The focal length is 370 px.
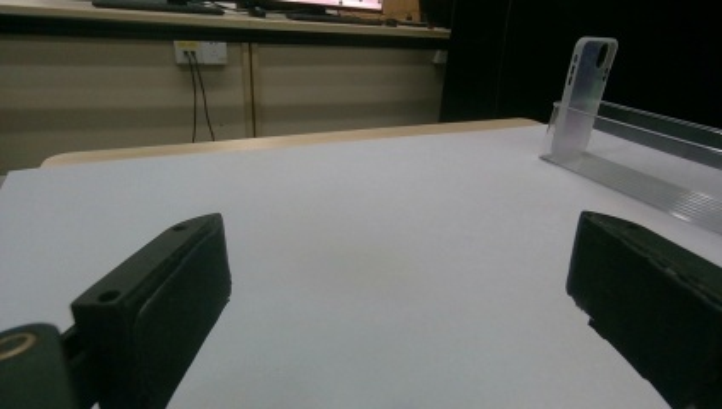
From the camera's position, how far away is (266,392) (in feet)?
0.57

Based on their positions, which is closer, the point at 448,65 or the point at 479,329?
the point at 479,329

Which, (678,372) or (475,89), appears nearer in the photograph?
(678,372)

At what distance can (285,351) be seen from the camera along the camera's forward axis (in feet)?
0.64

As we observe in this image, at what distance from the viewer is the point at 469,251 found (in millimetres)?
290

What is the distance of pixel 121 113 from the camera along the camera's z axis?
1.26 m

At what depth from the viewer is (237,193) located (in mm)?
339

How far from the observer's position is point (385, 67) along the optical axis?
68.43 inches

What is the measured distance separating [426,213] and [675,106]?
94.8 centimetres

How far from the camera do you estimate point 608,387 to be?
0.627 feet

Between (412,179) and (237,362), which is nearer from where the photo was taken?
(237,362)

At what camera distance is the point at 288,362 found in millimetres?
190

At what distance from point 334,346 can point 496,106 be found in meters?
1.51

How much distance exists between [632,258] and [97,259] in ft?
0.94

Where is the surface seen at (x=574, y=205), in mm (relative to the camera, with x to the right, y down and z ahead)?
(218, 0, 376)

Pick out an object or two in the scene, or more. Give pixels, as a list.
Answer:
- clear phone case (584,97)
- long clear plastic tray (647,183)

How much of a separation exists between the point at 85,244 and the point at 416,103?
1836 mm

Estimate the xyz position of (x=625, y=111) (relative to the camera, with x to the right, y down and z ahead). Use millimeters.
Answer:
(332, -117, 461)
